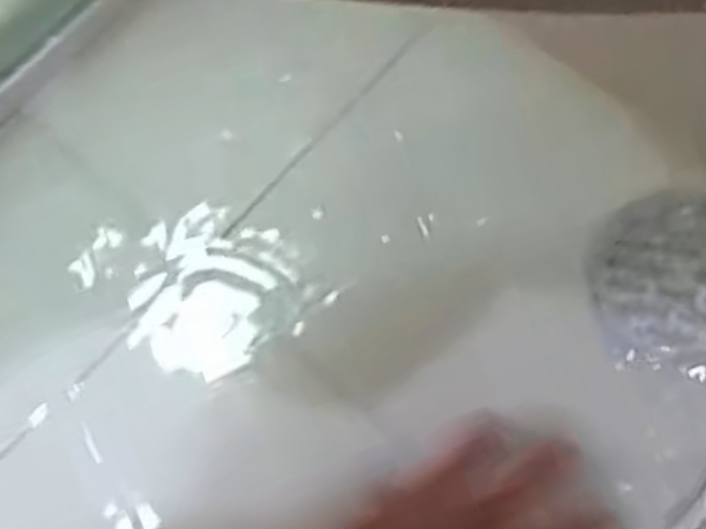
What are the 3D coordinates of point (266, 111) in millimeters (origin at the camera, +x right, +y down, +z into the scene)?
(-43, -77, 565)

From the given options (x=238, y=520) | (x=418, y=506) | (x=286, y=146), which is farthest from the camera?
(x=286, y=146)

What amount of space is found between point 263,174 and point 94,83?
0.096 metres

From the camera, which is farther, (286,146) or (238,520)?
(286,146)

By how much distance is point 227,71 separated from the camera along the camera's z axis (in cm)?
56.7

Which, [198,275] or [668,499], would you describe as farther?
[198,275]

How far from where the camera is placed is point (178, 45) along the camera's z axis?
1.868 ft

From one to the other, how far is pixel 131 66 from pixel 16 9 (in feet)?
0.197

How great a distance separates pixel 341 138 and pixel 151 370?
0.485 ft

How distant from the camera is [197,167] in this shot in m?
0.564

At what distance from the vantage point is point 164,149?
56.6 cm

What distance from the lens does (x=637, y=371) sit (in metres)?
0.505

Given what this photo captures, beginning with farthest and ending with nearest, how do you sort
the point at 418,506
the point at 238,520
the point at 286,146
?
1. the point at 286,146
2. the point at 238,520
3. the point at 418,506

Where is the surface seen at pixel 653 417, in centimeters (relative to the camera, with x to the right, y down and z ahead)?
(13.8, 7.0, 49.9)

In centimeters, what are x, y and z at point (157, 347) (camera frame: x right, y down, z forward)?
(-9.5, 4.0, 54.3)

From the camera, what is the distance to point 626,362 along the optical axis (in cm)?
50.5

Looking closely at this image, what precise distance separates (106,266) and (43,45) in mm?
114

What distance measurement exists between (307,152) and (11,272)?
0.513ft

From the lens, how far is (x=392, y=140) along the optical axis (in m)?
0.557

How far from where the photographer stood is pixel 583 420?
0.502 meters

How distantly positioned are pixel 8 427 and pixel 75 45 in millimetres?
192

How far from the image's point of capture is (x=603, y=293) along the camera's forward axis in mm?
512
